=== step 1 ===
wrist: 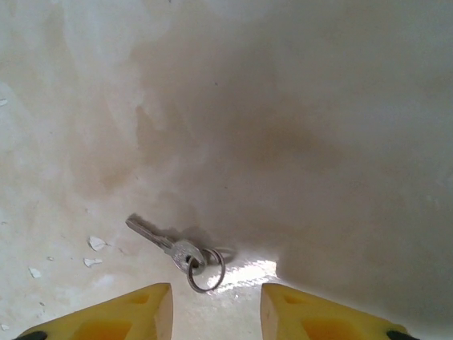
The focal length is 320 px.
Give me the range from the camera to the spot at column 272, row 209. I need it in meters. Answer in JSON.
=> {"answer_m": 0.094}
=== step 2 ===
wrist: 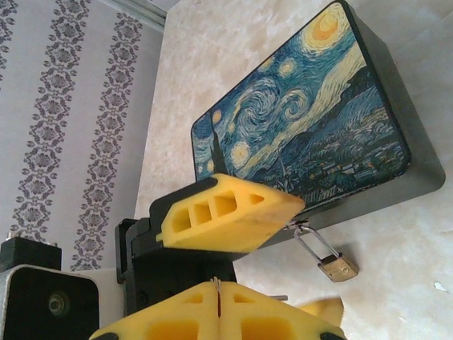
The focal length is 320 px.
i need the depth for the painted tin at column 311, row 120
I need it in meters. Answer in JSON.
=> {"answer_m": 0.289}
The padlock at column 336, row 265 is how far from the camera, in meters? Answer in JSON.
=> {"answer_m": 0.312}
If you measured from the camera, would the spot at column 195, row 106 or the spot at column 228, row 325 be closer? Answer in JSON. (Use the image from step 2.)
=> {"answer": "spot at column 228, row 325"}
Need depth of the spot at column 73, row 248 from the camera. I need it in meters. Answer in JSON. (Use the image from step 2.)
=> {"answer_m": 0.706}
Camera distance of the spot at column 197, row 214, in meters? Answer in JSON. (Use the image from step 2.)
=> {"answer_m": 0.143}
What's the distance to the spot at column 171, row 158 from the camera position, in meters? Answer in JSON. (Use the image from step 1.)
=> {"answer_m": 0.103}
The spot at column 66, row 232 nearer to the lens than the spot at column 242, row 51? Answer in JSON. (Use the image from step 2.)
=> {"answer": false}
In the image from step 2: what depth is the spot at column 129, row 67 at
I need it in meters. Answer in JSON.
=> {"answer_m": 0.798}
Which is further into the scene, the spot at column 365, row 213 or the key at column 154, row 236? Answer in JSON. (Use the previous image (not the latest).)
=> {"answer": "key at column 154, row 236"}
